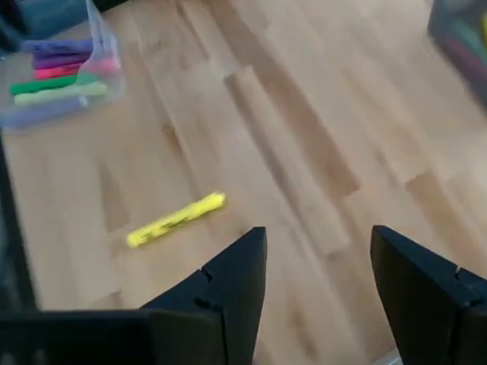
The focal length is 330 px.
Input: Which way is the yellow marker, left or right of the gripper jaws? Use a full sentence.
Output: Measured against the claw, the yellow marker lies left.
